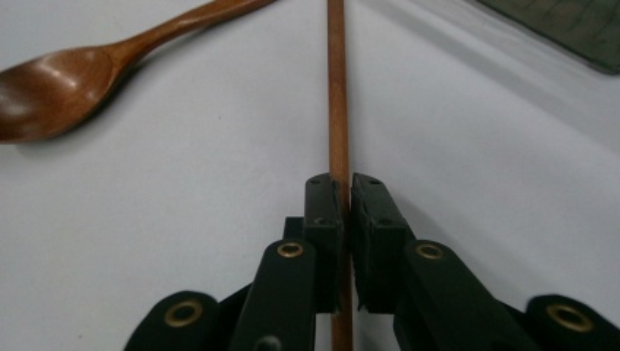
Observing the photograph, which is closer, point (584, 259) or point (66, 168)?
point (584, 259)

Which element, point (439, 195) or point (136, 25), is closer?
point (439, 195)

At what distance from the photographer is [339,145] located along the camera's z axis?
117 mm

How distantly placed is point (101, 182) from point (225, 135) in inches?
2.16

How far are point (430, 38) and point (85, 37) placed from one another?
0.17m

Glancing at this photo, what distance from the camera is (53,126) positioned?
132mm

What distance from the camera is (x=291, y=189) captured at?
12.4cm

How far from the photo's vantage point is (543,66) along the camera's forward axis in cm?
13.4

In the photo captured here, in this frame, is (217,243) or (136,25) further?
(136,25)

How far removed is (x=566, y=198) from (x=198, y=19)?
17.0 cm

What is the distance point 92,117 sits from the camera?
0.14 meters

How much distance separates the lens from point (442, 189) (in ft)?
0.40

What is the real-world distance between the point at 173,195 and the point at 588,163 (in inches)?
6.29

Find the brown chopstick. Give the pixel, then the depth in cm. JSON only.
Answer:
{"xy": [335, 88], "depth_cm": 13.2}

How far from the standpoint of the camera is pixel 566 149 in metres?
0.12

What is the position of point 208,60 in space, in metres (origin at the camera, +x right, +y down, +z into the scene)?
(-0.048, -0.054, 0.149)

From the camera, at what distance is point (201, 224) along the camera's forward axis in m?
0.12

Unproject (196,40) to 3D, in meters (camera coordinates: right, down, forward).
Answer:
(-0.055, -0.066, 0.154)
